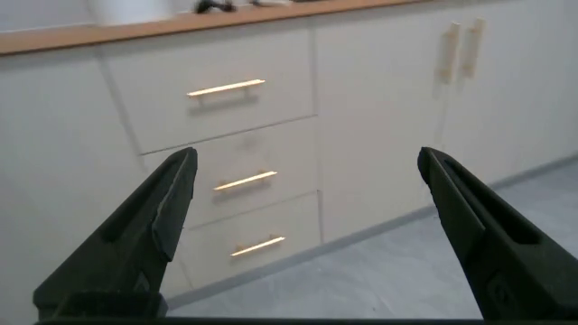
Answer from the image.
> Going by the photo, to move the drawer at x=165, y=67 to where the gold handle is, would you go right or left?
Right
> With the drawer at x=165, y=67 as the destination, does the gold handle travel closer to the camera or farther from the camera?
Closer
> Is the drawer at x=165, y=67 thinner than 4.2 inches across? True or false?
False
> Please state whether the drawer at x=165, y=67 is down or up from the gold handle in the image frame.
Up
